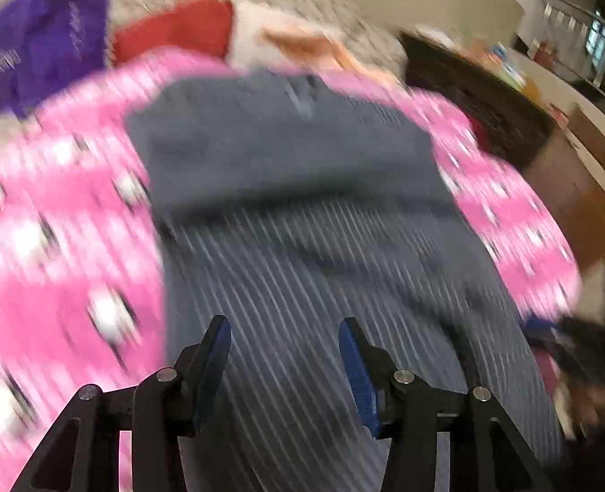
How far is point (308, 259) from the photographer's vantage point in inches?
8.06

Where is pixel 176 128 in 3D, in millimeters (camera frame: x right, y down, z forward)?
(-128, -123, 245)

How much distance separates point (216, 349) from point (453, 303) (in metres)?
0.199

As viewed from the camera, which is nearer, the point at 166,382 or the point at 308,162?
the point at 166,382

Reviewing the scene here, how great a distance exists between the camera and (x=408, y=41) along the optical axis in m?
1.092

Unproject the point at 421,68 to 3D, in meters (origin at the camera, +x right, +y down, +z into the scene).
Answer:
(0.613, -0.900, 1.090)

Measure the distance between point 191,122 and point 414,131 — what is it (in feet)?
1.210

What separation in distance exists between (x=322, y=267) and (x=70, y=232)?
0.217 meters

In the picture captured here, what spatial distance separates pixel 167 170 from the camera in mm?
205

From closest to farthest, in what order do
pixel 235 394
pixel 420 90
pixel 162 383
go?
pixel 162 383, pixel 235 394, pixel 420 90

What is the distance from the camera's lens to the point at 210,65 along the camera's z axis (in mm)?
368

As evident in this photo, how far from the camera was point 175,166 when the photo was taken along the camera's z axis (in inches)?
8.19

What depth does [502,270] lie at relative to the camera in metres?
0.341

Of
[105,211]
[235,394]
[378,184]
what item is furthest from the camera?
[378,184]

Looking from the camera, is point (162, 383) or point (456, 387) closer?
point (162, 383)

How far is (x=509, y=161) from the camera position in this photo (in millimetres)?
779

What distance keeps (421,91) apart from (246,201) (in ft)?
4.386

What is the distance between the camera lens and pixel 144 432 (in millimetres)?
48

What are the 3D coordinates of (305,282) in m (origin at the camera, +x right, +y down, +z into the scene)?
(0.002, 0.026, 0.193)

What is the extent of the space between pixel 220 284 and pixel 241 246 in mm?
34

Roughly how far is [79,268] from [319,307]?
18.8 centimetres

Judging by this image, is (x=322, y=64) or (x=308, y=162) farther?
(x=322, y=64)

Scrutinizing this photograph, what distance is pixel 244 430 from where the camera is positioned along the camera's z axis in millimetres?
129
